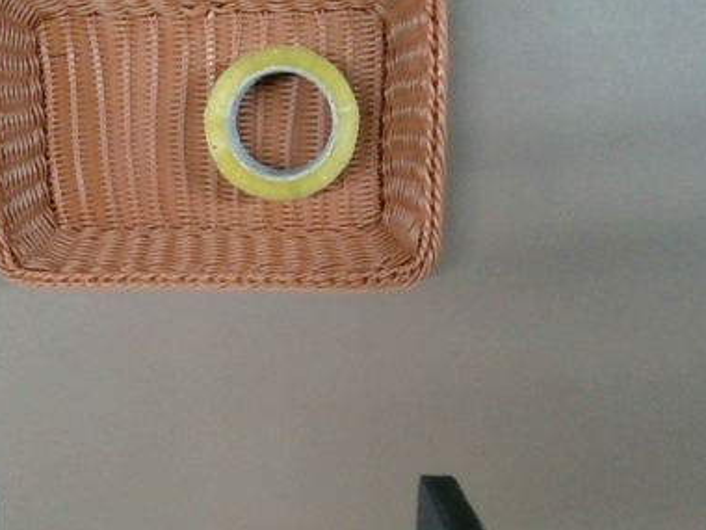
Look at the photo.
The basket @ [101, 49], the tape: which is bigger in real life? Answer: The basket.
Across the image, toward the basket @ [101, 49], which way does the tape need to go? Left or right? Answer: Left.
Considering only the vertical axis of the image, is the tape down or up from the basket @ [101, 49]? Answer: Down.
